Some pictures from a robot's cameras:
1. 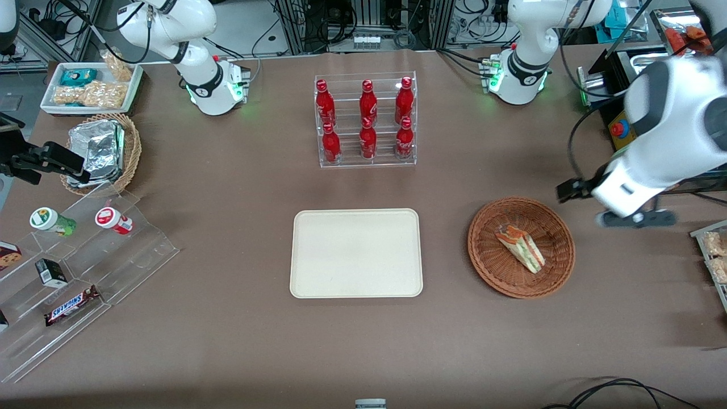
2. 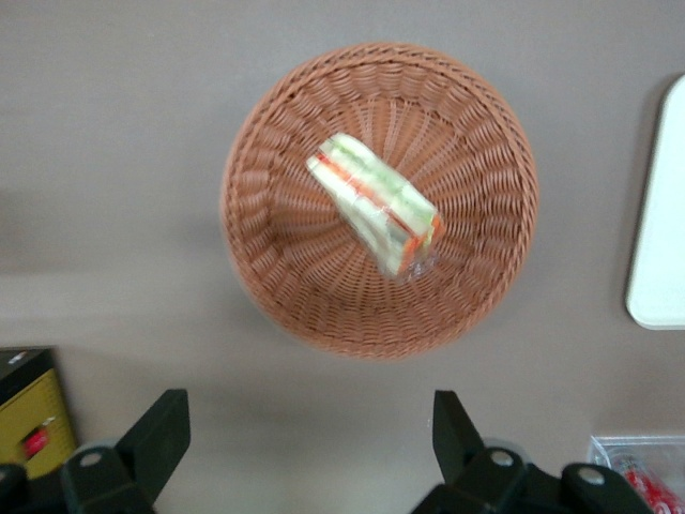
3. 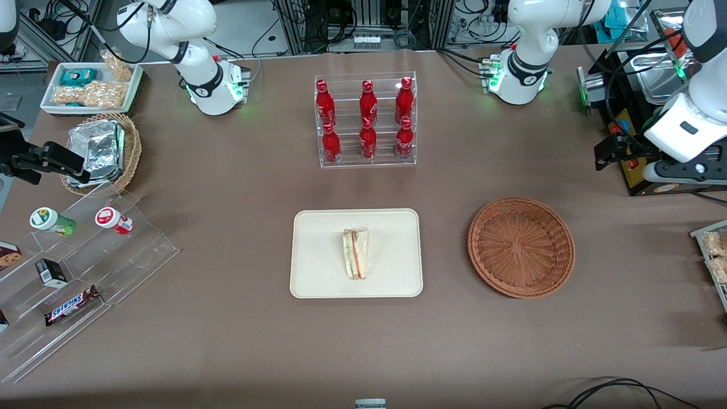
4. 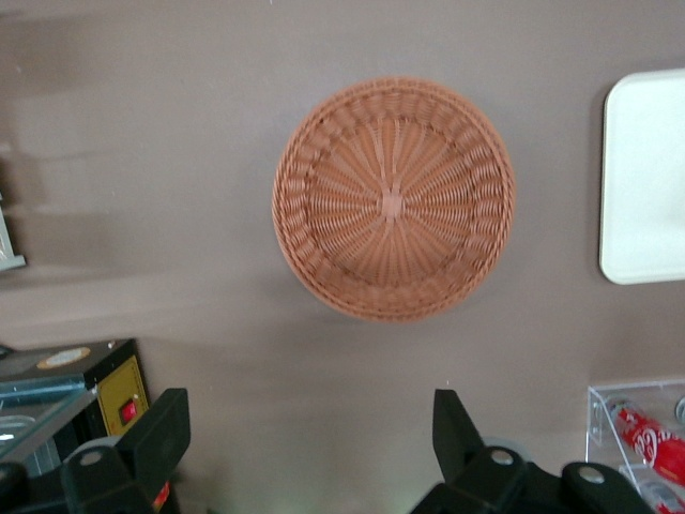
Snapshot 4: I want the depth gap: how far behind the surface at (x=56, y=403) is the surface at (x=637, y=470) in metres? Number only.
0.148
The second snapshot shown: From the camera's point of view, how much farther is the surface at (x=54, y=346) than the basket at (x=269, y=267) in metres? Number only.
0.065
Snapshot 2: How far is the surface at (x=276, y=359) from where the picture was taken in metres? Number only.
0.487
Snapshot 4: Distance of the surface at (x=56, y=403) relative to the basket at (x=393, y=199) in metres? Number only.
0.456
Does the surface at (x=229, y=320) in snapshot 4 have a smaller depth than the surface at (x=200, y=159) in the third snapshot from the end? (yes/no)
No
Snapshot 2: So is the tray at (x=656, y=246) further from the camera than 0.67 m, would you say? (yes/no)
No
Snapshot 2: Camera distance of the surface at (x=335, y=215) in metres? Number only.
0.429
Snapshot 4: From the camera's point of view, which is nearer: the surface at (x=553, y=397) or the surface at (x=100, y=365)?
surface at (x=100, y=365)
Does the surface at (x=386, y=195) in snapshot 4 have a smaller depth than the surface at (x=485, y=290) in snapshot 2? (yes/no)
No
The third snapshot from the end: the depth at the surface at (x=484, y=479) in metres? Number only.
0.096
